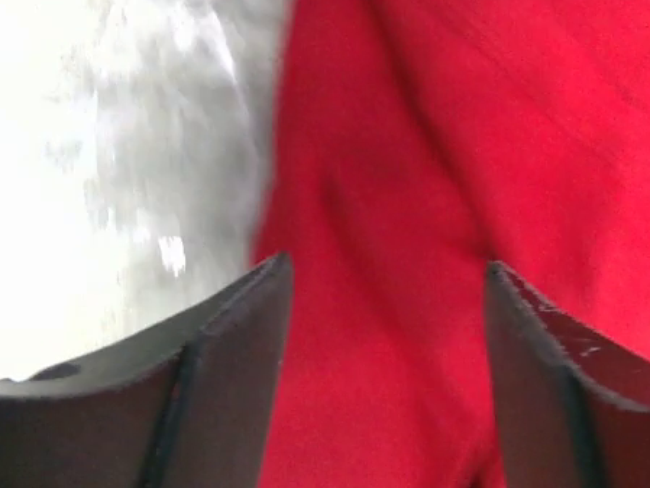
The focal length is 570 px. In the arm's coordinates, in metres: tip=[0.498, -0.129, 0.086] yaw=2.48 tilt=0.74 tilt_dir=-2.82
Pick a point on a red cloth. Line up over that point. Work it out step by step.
Red cloth: at (550, 57)
Going straight down, the gripper lands at: (324, 217)
Gap right in the picture: about 0.089 m
Gap up in the picture: about 0.053 m
Picture right, in the arm's axes = (cos(yaw), sin(yaw)) = (cos(2.48), sin(2.48)) = (-0.789, 0.614)
Picture up, in the arm's axes = (-sin(yaw), cos(yaw)) = (-0.614, -0.789)
Move = gap right * picture right + gap up * picture up = 0.089 * (-0.789, 0.614) + 0.053 * (-0.614, -0.789) = (-0.103, 0.013) m
New position = tip + move = (0.498, -0.129) + (-0.103, 0.013) = (0.395, -0.116) m
Distance to move = sqrt((-0.103)^2 + 0.013^2) = 0.104 m
Lined up to begin with (within 0.02 m)? 0.104 >= 0.02, so no
